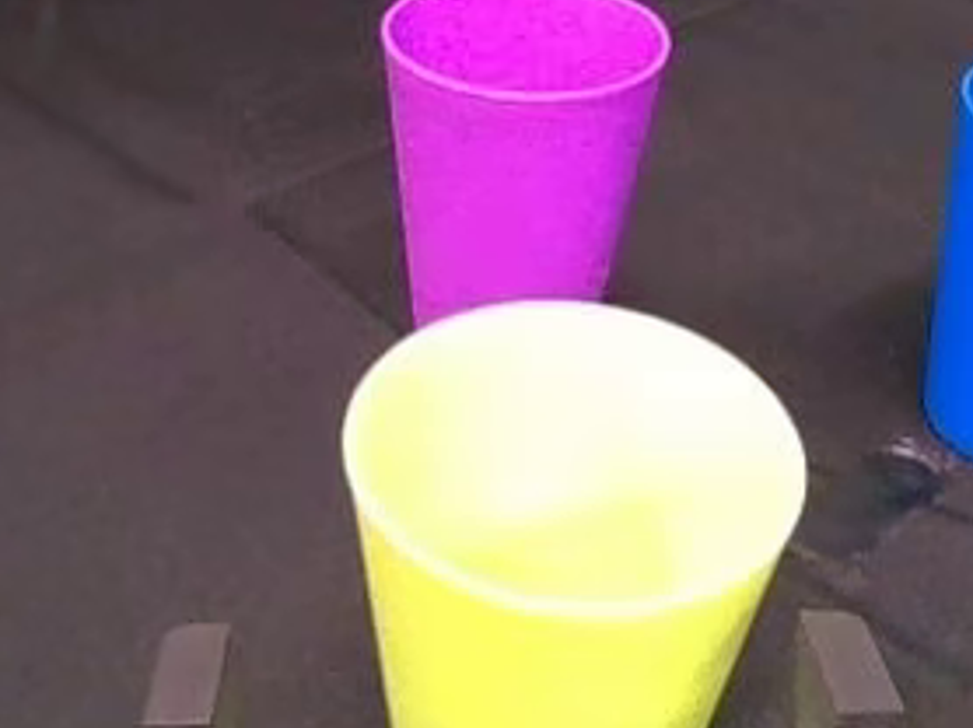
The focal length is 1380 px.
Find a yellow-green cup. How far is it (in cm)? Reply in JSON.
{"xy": [579, 481], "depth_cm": 22.8}
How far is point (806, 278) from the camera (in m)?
0.372
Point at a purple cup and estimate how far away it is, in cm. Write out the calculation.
Location: (495, 222)
Edges: (397, 154), (645, 129)
Apparent size = √((645 − 397)² + (154 − 129)²) = 249 px
True size ≈ 5.4 cm
Distance from the camera = focal length × true size / apparent size = 1380 × 5.4 / 249 = 29.9 cm
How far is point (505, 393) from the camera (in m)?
0.220
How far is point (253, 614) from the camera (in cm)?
26.8
